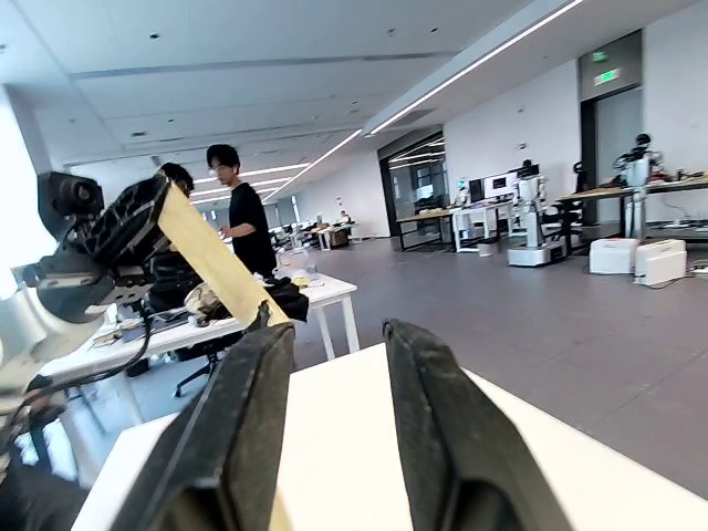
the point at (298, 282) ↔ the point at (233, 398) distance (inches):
55.8
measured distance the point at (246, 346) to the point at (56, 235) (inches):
11.0
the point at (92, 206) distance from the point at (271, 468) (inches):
11.7
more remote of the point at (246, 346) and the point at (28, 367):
point at (28, 367)
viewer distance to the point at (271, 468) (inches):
2.8
